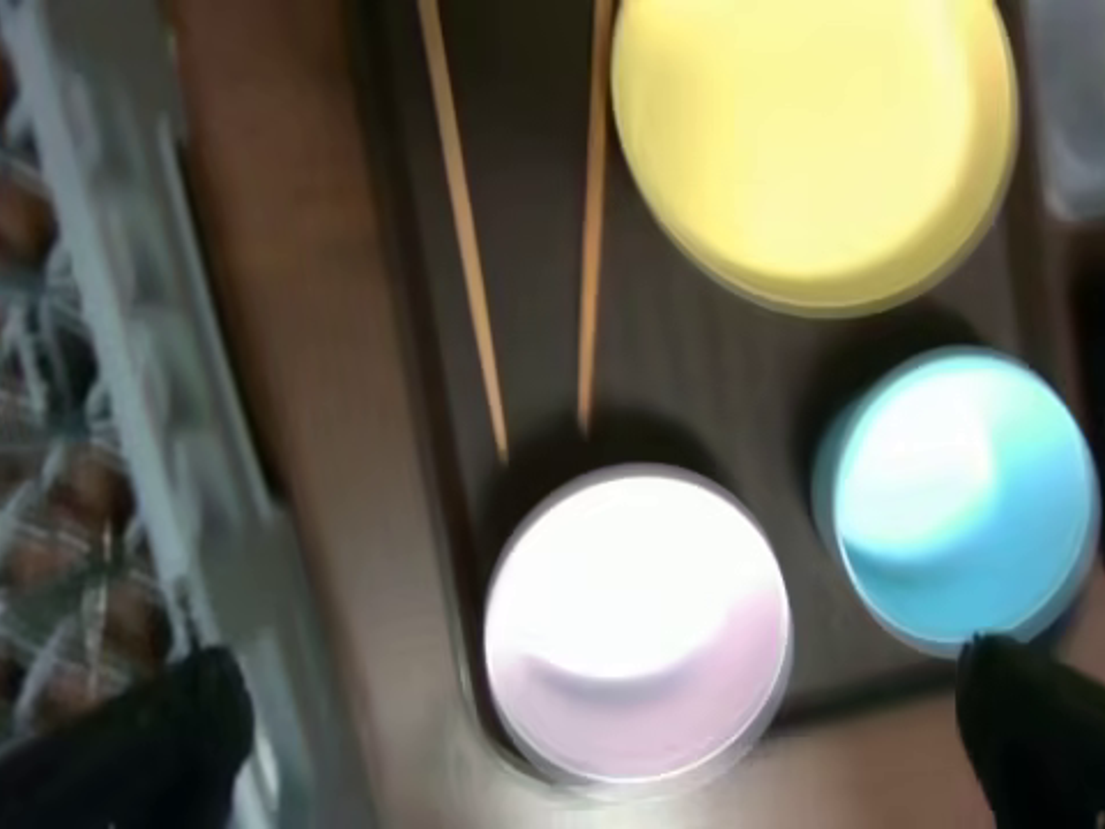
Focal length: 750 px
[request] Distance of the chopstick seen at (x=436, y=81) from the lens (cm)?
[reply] 30.9 cm.
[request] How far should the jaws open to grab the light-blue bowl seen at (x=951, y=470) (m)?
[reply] 0.115 m.
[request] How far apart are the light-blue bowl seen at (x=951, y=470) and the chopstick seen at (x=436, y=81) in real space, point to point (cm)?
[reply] 28.8 cm.
